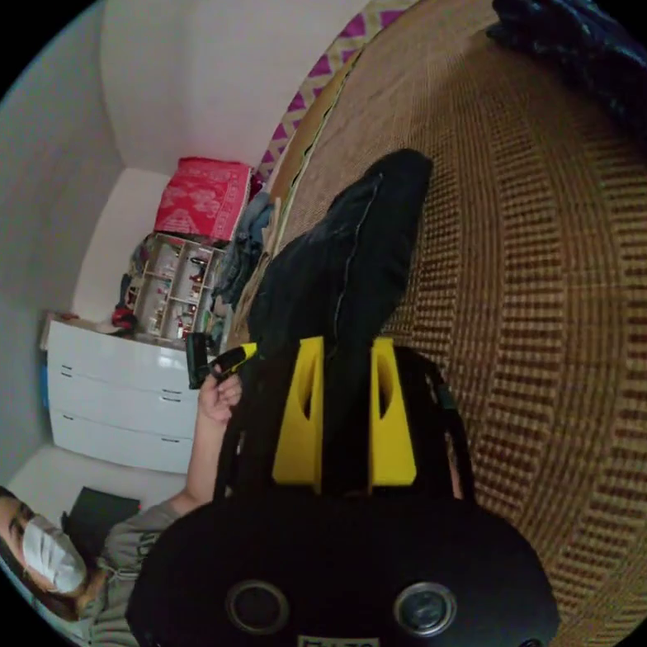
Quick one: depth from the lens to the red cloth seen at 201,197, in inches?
About 82.6 inches
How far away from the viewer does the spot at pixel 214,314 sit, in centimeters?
About 255.9 centimeters
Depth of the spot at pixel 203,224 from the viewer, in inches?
About 84.5 inches
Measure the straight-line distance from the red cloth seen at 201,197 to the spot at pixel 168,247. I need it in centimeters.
About 70.2 centimeters
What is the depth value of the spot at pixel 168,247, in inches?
About 91.5 inches
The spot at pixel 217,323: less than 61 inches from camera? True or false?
False
